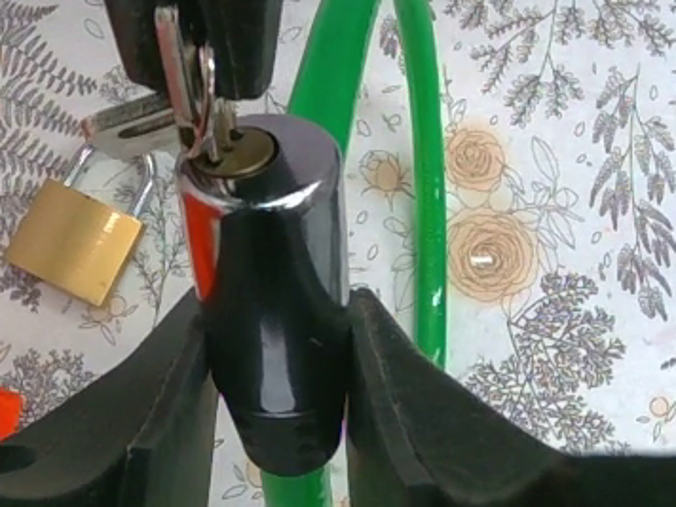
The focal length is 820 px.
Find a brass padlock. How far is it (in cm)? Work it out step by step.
Location: (76, 236)
Edge pixels: (40, 189), (139, 238)
Span in pixels = √((139 − 40)² + (238 − 189)²) = 110 px
Physical span ≈ 4.7 cm
Distance = focal length × physical span / span in pixels = 820 × 4.7 / 110 = 35.0 cm
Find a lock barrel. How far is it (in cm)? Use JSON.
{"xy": [266, 226], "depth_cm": 9.9}
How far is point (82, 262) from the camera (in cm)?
33.2
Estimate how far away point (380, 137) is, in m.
0.356
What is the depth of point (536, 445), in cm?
7.8
